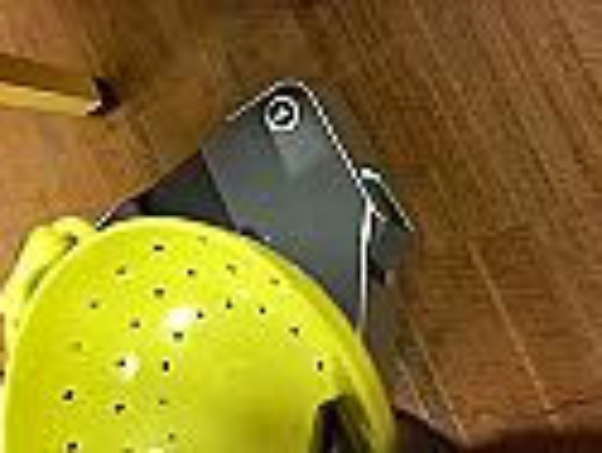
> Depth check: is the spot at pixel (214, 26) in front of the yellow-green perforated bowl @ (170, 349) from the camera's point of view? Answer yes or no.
No.
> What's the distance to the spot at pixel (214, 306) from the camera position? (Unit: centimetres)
16.2
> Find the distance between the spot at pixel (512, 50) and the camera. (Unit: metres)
0.813
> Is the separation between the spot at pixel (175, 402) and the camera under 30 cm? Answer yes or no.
Yes.
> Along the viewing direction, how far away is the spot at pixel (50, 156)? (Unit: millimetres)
1292
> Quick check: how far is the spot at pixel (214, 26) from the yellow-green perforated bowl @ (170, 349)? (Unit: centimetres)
102.7
